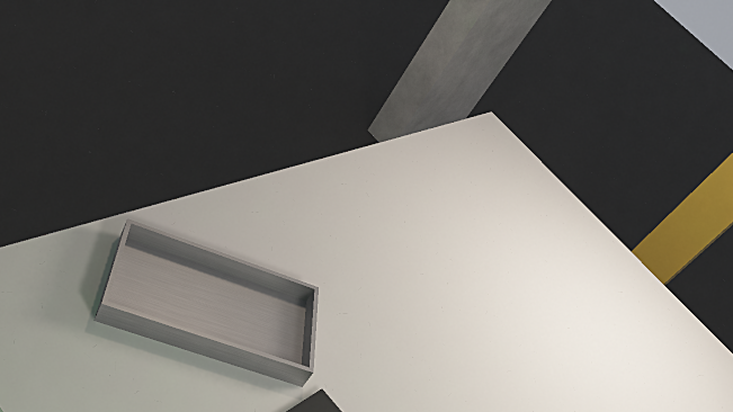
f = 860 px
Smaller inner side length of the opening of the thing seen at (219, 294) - 12 cm
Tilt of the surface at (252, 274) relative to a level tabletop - 89°
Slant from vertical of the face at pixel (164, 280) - 90°
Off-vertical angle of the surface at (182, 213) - 90°
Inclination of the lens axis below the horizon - 35°
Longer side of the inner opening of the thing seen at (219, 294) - 22 cm
